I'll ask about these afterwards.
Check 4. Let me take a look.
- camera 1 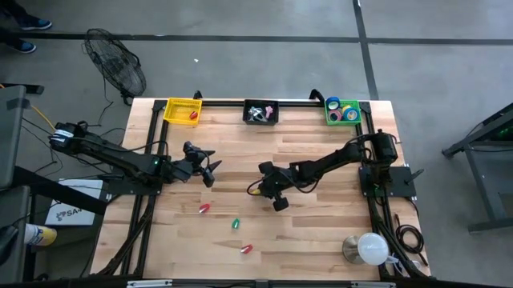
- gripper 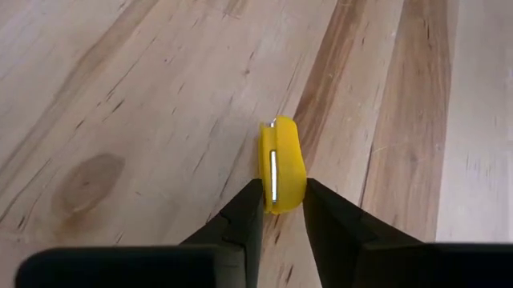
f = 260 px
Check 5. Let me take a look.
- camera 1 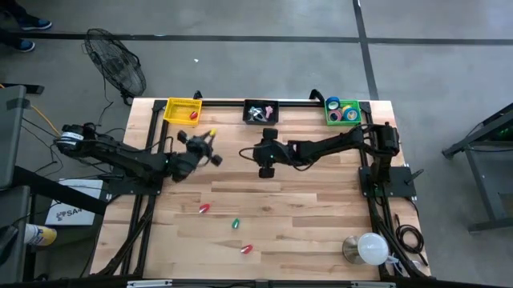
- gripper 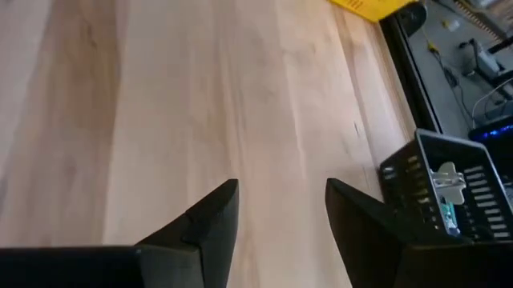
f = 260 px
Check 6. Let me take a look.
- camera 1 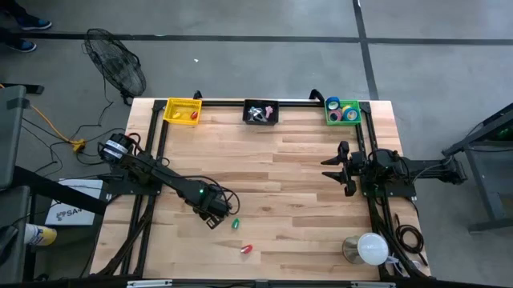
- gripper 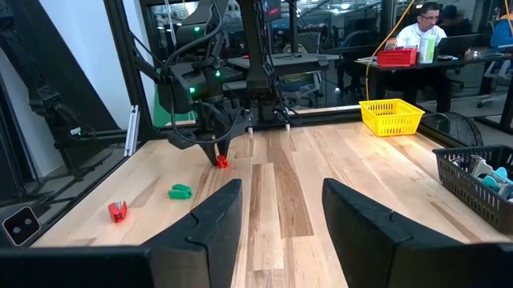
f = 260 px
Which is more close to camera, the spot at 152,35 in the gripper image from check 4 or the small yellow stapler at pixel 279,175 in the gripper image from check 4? That's the small yellow stapler at pixel 279,175 in the gripper image from check 4.
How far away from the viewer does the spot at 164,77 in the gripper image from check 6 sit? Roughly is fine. I'd say 16 in.
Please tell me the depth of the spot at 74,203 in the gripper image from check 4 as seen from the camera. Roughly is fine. Depth: 4 in.
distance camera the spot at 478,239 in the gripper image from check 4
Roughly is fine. 5 in.
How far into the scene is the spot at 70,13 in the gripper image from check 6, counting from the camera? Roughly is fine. Approximately 89 in.
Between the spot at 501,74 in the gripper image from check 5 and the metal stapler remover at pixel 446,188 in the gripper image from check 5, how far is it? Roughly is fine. Best guess: 146 in.
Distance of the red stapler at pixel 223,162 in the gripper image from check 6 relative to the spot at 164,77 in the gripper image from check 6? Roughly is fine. Roughly 9 in in a straight line.
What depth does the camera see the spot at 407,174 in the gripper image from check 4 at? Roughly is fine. About 5 in.
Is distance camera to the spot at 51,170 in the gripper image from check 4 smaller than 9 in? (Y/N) Y.
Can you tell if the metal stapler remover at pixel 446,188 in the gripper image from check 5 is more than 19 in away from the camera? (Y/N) N.
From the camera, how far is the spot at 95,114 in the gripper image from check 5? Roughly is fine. 6 in, roughly.
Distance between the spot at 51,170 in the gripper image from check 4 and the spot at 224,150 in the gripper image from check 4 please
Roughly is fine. Roughly 3 in in a straight line.
